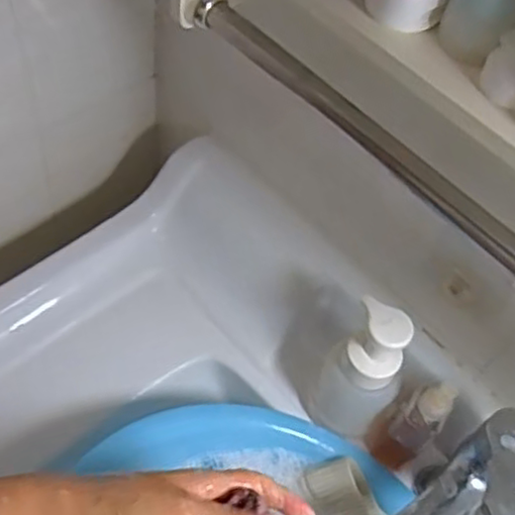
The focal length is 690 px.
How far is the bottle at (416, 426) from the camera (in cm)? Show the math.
Opposite edges: (450, 385), (375, 459)
True size ≈ 8.5 cm
Size in the image = sqrt((450 - 375)^2 + (459 - 385)^2) = 105 px
Depth = focal length * true size / size in the image = 690 * 8.5 / 105 = 55.9 cm
